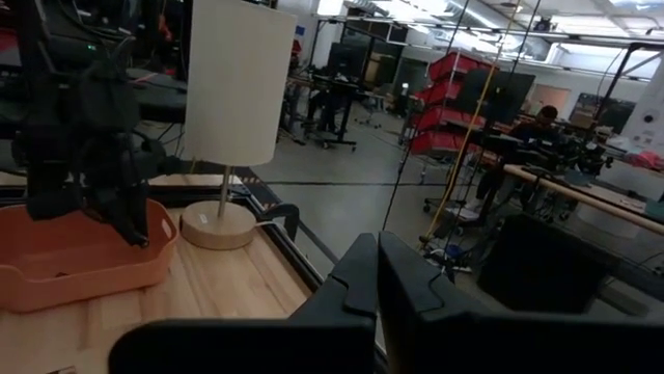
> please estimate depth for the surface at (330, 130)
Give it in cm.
Around 514.8 cm.
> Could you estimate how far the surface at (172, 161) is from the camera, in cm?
The surface at (172, 161) sits about 50.6 cm away.
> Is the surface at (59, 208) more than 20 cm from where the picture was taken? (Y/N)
Y
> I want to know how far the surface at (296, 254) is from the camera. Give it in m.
Somewhere near 0.638 m.
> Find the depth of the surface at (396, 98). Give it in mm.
About 5263 mm.
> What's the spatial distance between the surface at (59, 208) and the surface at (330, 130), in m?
Roughly 4.855 m.
